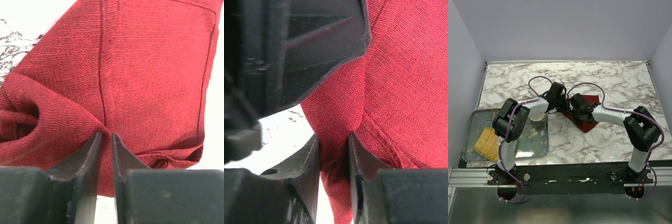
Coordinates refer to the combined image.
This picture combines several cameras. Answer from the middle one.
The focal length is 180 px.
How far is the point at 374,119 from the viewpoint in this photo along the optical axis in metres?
0.143

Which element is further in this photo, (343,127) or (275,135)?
(275,135)

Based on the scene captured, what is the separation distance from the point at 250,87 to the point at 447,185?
0.050 meters

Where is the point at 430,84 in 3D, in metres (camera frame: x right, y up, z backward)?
(0.071, 0.021, -0.136)

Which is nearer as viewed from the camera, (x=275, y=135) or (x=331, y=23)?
(x=331, y=23)

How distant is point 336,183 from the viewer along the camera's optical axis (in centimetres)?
13.8

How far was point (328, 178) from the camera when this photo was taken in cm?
13.7

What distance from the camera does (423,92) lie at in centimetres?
13.8

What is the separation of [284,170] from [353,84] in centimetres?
6.9

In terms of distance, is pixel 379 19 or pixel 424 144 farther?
pixel 424 144

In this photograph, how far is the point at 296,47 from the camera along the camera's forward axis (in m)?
0.067

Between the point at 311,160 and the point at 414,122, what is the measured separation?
0.308 ft

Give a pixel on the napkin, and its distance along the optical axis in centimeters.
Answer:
(416, 84), 13.6 centimeters

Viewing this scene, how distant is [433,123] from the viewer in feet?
0.480

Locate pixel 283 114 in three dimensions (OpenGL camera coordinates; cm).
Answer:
(-4.2, -0.2, -14.7)

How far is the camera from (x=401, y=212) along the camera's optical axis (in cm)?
2.9

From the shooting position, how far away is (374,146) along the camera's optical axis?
5.94 inches

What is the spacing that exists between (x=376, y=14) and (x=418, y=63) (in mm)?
46
